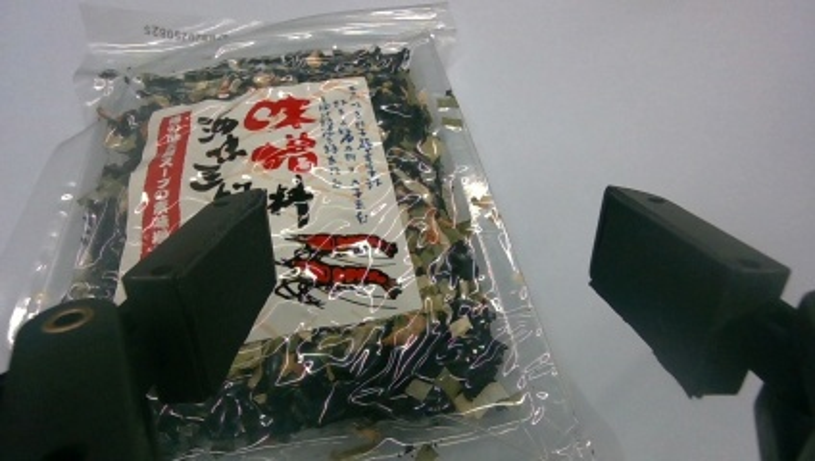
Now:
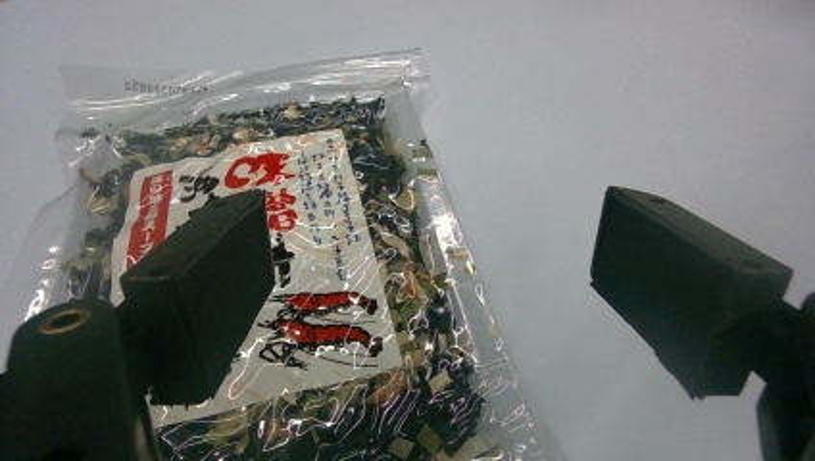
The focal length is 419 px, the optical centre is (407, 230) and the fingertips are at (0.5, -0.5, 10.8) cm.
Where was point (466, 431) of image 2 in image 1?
[486, 376]
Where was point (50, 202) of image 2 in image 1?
[68, 140]
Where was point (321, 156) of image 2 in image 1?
[343, 102]
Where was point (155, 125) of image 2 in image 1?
[174, 69]
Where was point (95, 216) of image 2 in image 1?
[112, 152]
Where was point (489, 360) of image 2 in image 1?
[512, 307]
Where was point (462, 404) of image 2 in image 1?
[482, 350]
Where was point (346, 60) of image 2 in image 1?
[371, 12]
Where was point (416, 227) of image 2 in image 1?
[439, 175]
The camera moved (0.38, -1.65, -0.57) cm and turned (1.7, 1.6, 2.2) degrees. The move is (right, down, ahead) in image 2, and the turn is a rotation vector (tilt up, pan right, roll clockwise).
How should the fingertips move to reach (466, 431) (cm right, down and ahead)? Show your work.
Match in image 1: (486, 376)
Lens distortion: small
Corrected for the turn = (486, 376) rotated by (-1.7, -1.6, -2.2) degrees = (481, 386)
Parallax in y = 386 - 431 = -45 px
Pixels from centre = 386 - 230 = 156 px
Depth = (focal length × move down - pixels from centre × move ahead) / parallax = (419 × (-1.65) - 156 × (-0.57)) / (-45) = (-691.35 - (-88.92)) / (-45) = -602.43 / (-45) = 13.4 cm
Right of the camera = (x - centre x) × depth / focal length = (466 - 407) × 13.4 / 419 = 1.9 cm
Down from the camera = (y - centre y) × depth / focal length = (431 - 230) × 13.4 / 419 = 6.4 cm
Offset = (right, down, depth) - fingertips = (1.9, 6.4, 13.4) - (0.5, -0.5, 10.8) = (1.4, 6.9, 2.6) cm
Between the fingers? no
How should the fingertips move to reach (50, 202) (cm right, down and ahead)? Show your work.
Match in image 1: (68, 140)
Lens distortion: small
Corrected for the turn = (68, 140) rotated by (-1.7, -1.6, -2.2) degrees = (47, 164)
Parallax in y = 164 - 202 = -38 px
Pixels from centre = 164 - 230 = -66 px
Depth = (focal length × move down - pixels from centre × move ahead) / parallax = (419 × (-1.65) - (-66) × (-0.57)) / (-38) = (-691.35 - 37.62) / (-38) = -728.97 / (-38) = 19.2 cm
Right of the camera ≈ -16.6 cm
Down from the camera ≈ -1.3 cm
Offset = (right, down, depth) - fingertips = (-16.6, -1.3, 19.2) - (0.5, -0.5, 10.8) = (-17.1, -0.8, 8.4) cm
Between the fingers? no
